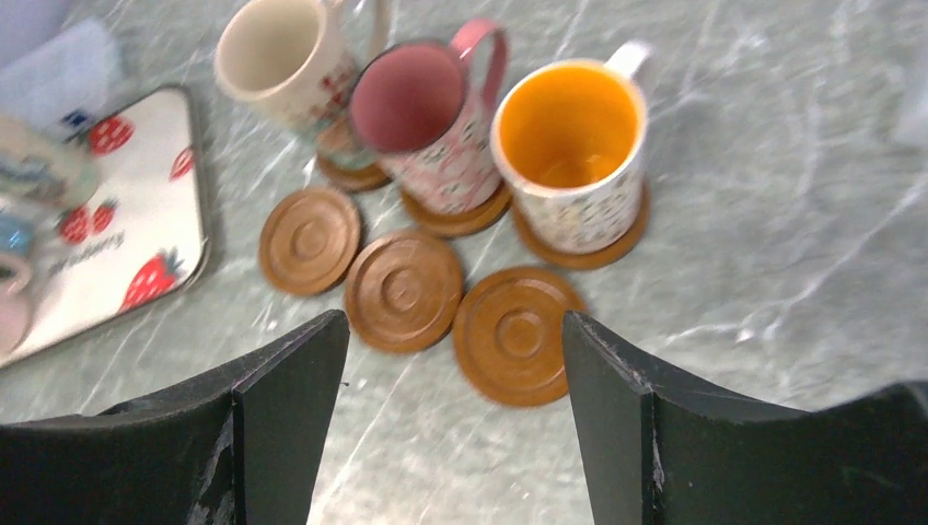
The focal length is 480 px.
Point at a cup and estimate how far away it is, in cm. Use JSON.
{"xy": [568, 131], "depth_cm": 33.6}
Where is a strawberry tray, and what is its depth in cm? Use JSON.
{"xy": [120, 252], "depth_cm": 52.3}
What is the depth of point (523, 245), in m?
0.398
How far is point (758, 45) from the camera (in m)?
0.388
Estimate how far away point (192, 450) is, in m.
0.068
